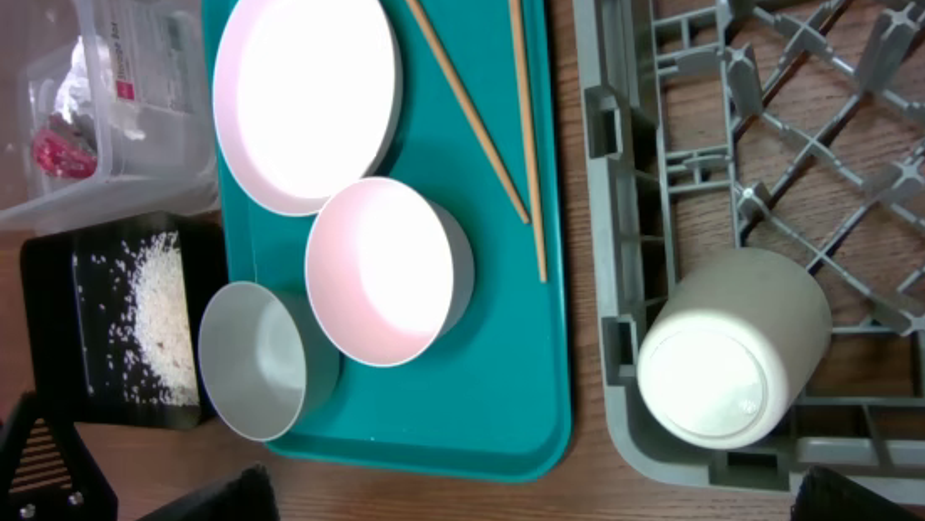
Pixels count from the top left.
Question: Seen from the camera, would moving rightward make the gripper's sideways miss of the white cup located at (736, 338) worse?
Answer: No.

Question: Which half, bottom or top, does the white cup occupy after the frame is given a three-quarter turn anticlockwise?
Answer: Bottom.

